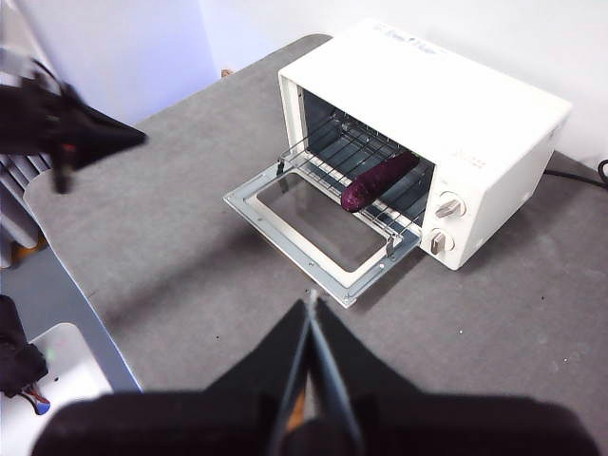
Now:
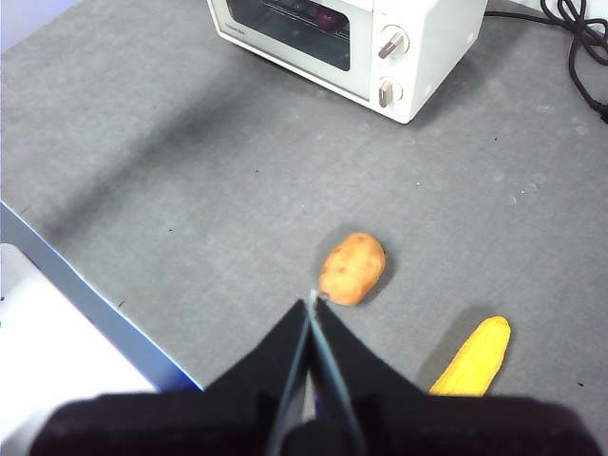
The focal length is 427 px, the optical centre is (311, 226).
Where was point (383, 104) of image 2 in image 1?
[434, 252]
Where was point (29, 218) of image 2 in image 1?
[95, 303]
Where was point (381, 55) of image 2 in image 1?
[438, 215]
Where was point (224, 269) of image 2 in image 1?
hidden
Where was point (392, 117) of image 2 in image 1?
[442, 261]
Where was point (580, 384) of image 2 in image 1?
out of view
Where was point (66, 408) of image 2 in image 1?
on the gripper
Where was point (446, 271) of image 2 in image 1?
hidden
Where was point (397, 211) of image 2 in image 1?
[437, 357]
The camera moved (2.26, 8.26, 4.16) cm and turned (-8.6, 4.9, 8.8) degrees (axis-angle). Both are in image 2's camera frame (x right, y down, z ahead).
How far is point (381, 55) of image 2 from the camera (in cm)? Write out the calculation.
Match in image 1: (438, 215)
Lens distortion: small
Corrected for the turn = (438, 215) rotated by (8.6, -4.9, -8.8) degrees = (393, 135)
Shift in y = 135 - 55 = 80 px
Pixels from centre = 135 - 226 = -91 px
Depth = (focal length * move down - pixels from centre * move ahead) / shift = (427 * 8.26 - (-91) * 4.16) / 80 = (3527.02 - (-378.56)) / 80 = 3905.58 / 80 = 48.8 cm
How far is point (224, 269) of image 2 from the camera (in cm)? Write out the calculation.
Match in image 1: hidden, so can't triangulate
Depth by eye: about 54.1 cm
